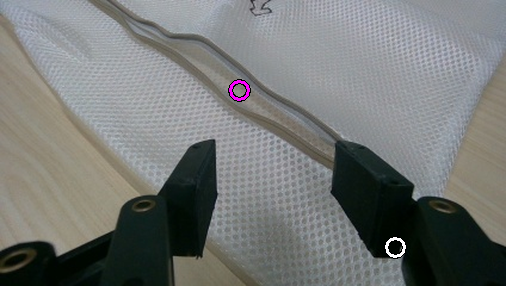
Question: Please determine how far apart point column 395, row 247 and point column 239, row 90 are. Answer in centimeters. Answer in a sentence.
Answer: The Euclidean distance from point column 395, row 247 to point column 239, row 90 measures 13 cm.

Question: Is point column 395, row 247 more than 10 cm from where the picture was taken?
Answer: no

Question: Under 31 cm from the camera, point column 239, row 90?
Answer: yes

